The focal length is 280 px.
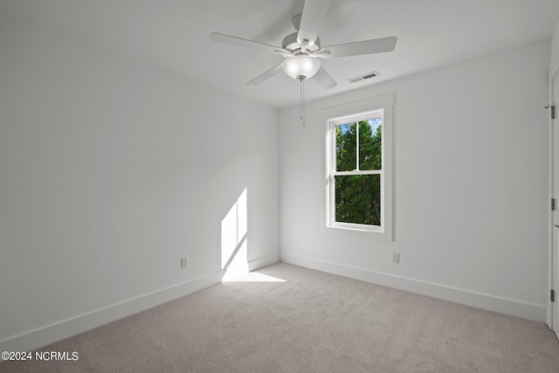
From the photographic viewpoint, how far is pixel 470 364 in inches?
74.6

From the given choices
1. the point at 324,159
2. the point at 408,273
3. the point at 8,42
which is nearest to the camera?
the point at 8,42

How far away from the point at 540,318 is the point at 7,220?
4.32m

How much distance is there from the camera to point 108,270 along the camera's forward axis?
2.54 m

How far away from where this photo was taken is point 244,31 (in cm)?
224

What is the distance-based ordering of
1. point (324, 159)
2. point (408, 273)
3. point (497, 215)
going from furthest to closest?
point (324, 159) > point (408, 273) > point (497, 215)

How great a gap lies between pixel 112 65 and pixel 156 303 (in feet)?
7.65

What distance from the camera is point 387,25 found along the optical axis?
216cm

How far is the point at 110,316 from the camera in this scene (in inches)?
99.4

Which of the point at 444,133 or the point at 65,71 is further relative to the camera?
the point at 444,133

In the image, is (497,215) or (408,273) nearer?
(497,215)

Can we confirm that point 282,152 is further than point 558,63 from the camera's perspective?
Yes

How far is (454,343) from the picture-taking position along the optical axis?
2141 mm

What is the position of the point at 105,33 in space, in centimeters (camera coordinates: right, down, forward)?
(-141, -124, 229)

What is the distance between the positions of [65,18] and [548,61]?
389 cm

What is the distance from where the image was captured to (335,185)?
396cm

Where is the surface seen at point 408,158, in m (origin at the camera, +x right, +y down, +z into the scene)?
(1.46, -0.32, 3.20)

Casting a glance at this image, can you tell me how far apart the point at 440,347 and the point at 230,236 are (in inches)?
97.8

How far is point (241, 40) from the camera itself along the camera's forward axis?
6.14ft

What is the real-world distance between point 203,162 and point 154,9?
1.68 m

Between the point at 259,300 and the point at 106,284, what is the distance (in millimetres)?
1449

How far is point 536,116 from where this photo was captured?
2.45 metres

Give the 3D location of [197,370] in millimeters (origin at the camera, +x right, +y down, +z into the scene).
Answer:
(-539, 1216, 1858)
